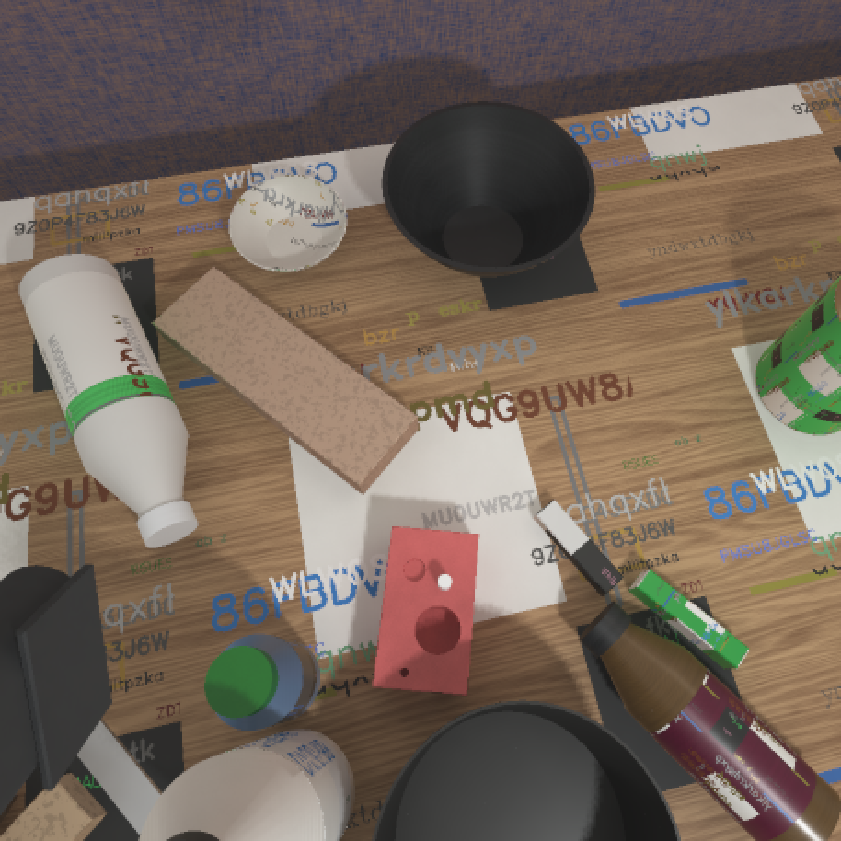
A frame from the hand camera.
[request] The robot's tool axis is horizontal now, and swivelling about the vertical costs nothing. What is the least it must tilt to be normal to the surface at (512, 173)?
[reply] 32 deg.
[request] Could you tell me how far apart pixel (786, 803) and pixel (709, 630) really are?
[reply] 9 centimeters.
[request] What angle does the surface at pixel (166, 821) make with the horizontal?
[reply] 61 deg.
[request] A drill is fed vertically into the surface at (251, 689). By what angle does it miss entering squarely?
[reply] 0 deg.
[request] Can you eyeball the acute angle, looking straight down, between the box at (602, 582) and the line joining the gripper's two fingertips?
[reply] 50 deg.
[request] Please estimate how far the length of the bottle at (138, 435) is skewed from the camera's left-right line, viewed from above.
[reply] 62 deg.
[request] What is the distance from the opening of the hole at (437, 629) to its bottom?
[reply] 2 centimeters.
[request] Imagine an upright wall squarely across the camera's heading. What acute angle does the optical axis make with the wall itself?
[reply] 21 deg.
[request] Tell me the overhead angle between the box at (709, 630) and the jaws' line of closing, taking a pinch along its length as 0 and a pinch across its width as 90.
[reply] 40 deg.
